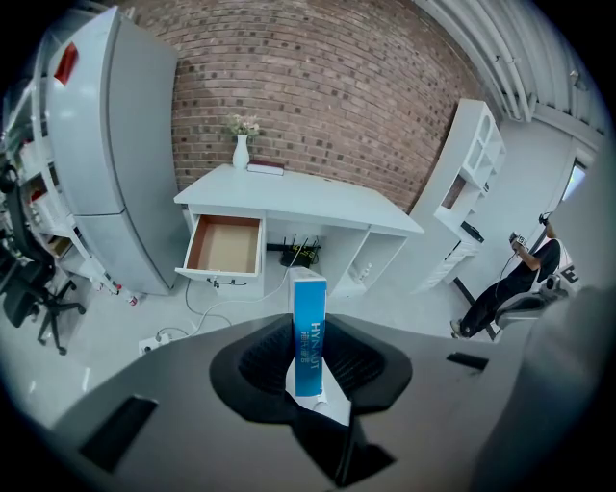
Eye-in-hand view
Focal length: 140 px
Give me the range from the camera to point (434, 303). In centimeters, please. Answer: ~129.0 cm
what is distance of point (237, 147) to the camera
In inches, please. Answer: ~28.6 in
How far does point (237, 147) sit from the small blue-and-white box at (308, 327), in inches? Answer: ~39.5 in
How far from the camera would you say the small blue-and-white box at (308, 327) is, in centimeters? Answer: ~8.6 cm
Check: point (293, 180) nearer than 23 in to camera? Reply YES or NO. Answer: NO
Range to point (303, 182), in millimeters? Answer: ~843 mm
